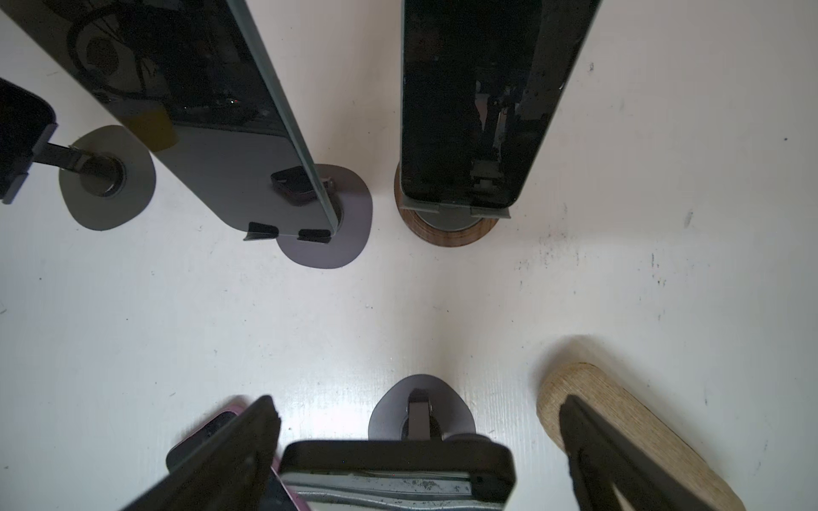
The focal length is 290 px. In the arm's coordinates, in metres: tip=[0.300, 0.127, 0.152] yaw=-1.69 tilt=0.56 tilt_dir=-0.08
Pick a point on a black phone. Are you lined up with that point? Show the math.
Black phone: at (490, 54)
Going straight down, the gripper lands at: (415, 414)
Gap right in the image ≈ 0.029 m
Gap up in the image ≈ 0.128 m
Image right, in the arm's axes = (cos(yaw), sin(yaw)) = (cos(-1.69), sin(-1.69)) = (-0.119, -0.993)
Image up, in the arm's axes = (-sin(yaw), cos(yaw)) = (0.993, -0.119)
Move = gap right · image right + gap up · image up = 0.029 · (-0.119, -0.993) + 0.128 · (0.993, -0.119) = (0.124, -0.044) m
Goal = tip + move = (0.300, 0.127) + (0.124, -0.044) = (0.424, 0.083) m
Distance to move = √(0.124² + (-0.044)²) = 0.132 m
Lined up (within 0.02 m)? 0.132 ≥ 0.02, so no
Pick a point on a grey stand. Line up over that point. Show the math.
Grey stand: at (421, 410)
Going straight down, the gripper lands at: (415, 414)
Gap right in the image ≈ 0.003 m
Gap up in the image ≈ -0.051 m
Image right, in the arm's axes = (cos(yaw), sin(yaw)) = (cos(-1.69), sin(-1.69)) = (-0.119, -0.993)
Image up, in the arm's axes = (-sin(yaw), cos(yaw)) = (0.993, -0.119)
Move = gap right · image right + gap up · image up = 0.003 · (-0.119, -0.993) + (-0.051) · (0.993, -0.119) = (-0.051, 0.003) m
Goal = tip + move = (0.300, 0.127) + (-0.051, 0.003) = (0.249, 0.130) m
Distance to move = √((-0.051)² + 0.003²) = 0.051 m
Lined up before the move (within 0.02 m)? 0.051 ≥ 0.02, so no
